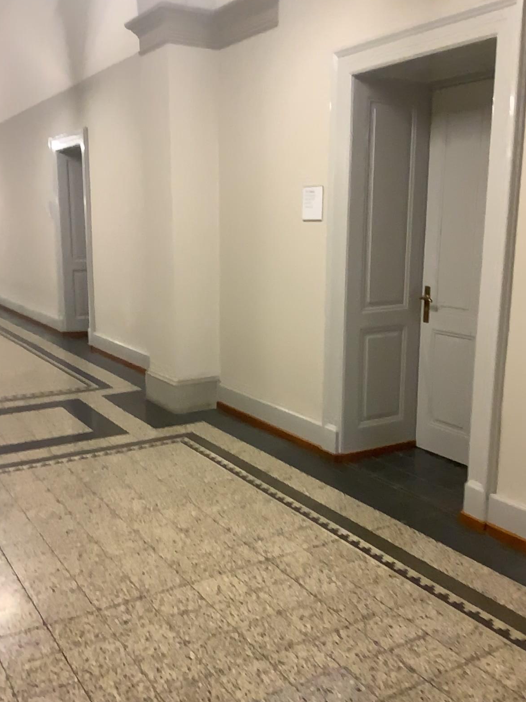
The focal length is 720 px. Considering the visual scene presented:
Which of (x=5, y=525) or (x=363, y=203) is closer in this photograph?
(x=5, y=525)

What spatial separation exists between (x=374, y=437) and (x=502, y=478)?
130cm

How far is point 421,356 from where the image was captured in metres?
4.74

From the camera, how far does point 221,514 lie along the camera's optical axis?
147 inches

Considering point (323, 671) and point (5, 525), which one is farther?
point (5, 525)

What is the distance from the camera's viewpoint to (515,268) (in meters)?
3.31

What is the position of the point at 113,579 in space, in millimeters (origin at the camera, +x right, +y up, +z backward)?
(-632, -967, -3035)

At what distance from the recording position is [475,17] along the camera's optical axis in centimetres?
335

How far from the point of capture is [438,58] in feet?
12.4

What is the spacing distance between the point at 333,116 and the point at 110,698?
11.0 feet

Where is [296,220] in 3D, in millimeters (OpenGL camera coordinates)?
(221, 861, -4782)

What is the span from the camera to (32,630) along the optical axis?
2.65 meters

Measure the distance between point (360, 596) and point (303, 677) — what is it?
0.59 metres

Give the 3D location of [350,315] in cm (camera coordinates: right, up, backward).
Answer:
(54, 22, -448)

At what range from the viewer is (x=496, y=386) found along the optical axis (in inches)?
137

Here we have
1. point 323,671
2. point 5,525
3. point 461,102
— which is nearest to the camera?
point 323,671

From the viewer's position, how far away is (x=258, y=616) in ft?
9.07

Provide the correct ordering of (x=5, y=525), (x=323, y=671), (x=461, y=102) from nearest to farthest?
(x=323, y=671)
(x=5, y=525)
(x=461, y=102)

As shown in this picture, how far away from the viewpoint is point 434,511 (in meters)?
3.75

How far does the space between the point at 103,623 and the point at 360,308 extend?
2.54 m

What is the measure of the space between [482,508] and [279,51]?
3265mm

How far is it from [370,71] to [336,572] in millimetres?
2759
